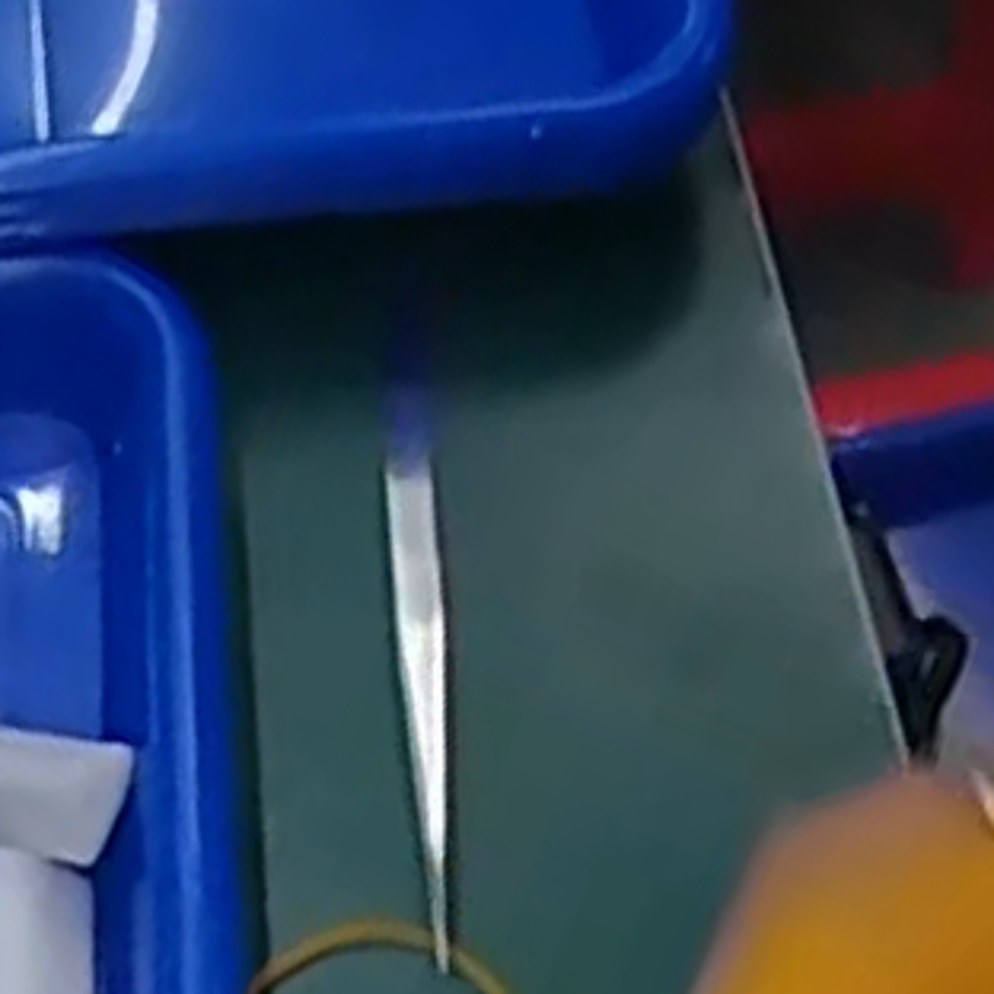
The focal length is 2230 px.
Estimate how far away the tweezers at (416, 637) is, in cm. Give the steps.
Opposite edges: (399, 321), (446, 974)
Physical span parallel to the image plane ≈ 10.6 cm
Span in pixels = √((446 - 399)² + (974 - 321)²) = 655 px
Distance = focal length × physical span / span in pixels = 2230 × 10.6 / 655 = 36.1 cm
